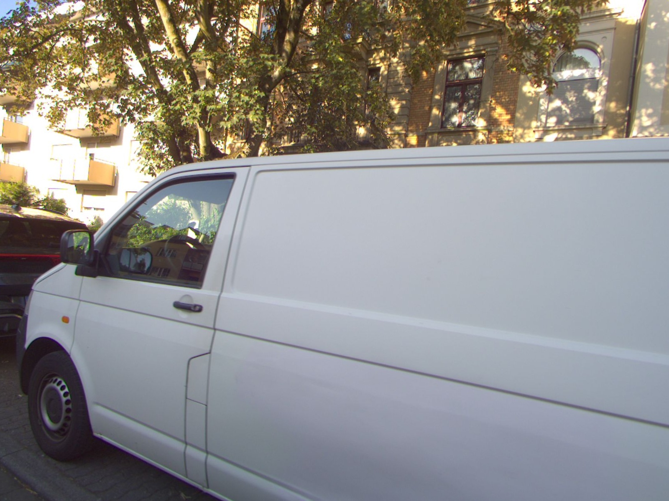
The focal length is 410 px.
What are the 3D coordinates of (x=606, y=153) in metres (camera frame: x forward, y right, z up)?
(1.30, 0.81, 0.28)

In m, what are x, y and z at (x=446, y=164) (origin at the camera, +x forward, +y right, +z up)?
(1.55, 0.41, 0.30)

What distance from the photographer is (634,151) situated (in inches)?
50.7

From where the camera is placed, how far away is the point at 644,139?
127cm

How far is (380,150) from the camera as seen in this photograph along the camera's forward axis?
5.36 ft

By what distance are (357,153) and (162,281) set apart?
145 centimetres

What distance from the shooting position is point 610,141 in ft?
4.60

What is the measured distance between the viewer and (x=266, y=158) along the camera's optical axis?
202 centimetres

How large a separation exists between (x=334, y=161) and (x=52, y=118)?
40.7 feet

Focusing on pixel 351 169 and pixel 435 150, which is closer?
pixel 435 150

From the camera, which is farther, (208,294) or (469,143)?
(208,294)

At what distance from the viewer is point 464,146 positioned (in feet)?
4.90

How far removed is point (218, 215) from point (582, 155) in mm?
1514

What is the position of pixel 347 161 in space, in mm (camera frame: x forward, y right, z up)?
(1713, 48, 352)

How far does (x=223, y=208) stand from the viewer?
6.49 ft

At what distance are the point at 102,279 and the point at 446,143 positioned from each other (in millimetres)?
2019

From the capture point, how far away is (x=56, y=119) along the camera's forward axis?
11.0 metres

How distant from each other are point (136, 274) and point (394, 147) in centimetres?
175

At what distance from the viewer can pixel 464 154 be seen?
4.91 feet

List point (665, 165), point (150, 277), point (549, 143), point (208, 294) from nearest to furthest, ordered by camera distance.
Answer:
point (665, 165) → point (549, 143) → point (150, 277) → point (208, 294)

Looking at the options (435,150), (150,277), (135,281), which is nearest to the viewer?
(435,150)

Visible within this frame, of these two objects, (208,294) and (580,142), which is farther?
(208,294)

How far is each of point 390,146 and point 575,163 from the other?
1.98 feet
